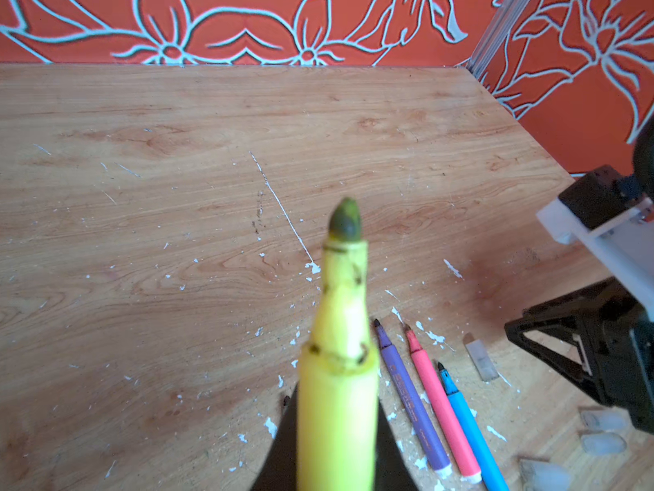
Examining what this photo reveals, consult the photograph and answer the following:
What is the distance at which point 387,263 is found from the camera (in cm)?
32.4

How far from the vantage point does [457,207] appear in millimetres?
397

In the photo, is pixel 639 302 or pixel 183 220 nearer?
pixel 639 302

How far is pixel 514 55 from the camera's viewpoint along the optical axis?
2.045 feet

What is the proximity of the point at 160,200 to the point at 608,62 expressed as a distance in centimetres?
77.2

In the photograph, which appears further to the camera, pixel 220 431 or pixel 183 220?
pixel 183 220

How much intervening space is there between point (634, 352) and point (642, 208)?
8.1 centimetres

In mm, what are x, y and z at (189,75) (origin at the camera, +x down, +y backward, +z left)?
(-242, -411, 208)

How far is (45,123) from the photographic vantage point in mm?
312

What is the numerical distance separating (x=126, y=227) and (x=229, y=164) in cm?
13.1

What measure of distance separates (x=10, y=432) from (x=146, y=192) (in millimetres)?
203

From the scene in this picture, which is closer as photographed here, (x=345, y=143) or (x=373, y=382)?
(x=373, y=382)

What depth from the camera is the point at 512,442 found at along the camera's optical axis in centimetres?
25.7

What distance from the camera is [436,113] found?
51.4 centimetres

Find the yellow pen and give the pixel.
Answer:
[338,383]

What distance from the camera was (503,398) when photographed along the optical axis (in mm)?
276

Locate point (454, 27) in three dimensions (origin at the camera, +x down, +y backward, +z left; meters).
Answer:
(-0.451, -0.591, -0.282)

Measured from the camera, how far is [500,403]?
0.895 ft
